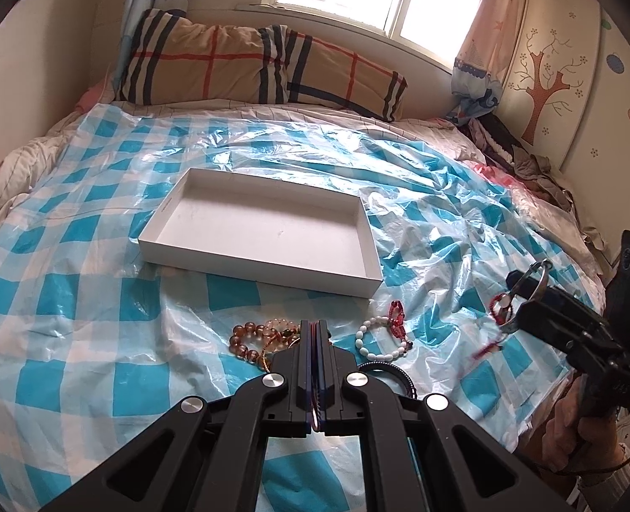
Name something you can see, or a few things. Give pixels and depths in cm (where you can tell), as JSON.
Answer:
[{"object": "white bead bracelet", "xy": [376, 338]}, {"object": "white open box", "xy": [263, 232], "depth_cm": 35.2}, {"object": "plaid pillow", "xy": [246, 67], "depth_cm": 71.4}, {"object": "amber bead bracelet", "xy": [250, 338]}]

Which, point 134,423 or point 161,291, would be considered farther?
point 161,291

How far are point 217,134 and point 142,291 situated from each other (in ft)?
1.680

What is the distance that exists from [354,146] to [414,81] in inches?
30.27

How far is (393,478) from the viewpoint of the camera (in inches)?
1.53

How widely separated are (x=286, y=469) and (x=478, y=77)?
1621mm

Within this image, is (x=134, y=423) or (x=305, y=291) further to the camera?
(x=305, y=291)

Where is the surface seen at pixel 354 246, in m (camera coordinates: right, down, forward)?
(0.057, -0.015, 0.379)

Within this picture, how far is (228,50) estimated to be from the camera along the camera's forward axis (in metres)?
0.657

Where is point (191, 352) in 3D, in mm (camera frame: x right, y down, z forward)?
(-106, 83, 194)

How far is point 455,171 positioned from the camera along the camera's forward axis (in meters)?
0.702

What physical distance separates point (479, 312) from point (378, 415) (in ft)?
1.180

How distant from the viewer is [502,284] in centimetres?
38.5

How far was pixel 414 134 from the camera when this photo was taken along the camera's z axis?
3.175ft

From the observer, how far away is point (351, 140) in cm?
74.0

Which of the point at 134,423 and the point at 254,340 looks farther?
the point at 254,340

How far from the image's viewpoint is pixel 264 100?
31.80 inches

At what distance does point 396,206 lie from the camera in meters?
0.450
